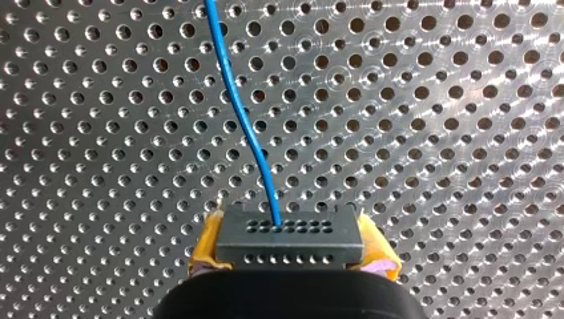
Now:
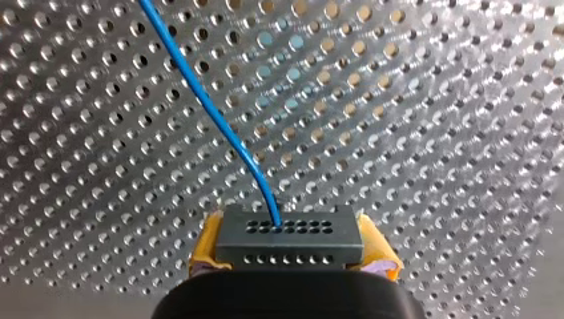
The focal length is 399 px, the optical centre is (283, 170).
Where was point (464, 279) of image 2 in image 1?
out of view
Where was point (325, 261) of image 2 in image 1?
moved
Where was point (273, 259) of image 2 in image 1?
moved
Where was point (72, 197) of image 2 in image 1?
out of view
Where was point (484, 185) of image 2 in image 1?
out of view
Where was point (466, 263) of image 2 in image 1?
out of view
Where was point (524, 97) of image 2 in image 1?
out of view
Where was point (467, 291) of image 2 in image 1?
out of view
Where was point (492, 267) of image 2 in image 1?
out of view
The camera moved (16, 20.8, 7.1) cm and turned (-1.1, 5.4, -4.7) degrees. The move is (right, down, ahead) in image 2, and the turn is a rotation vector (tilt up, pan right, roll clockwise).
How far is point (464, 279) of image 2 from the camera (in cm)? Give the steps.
In image 1: out of view, so can't triangulate
Depth ≈ 32.9 cm
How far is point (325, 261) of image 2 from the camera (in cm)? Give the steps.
In image 1: it moved, so can't triangulate
Depth ≈ 11.4 cm
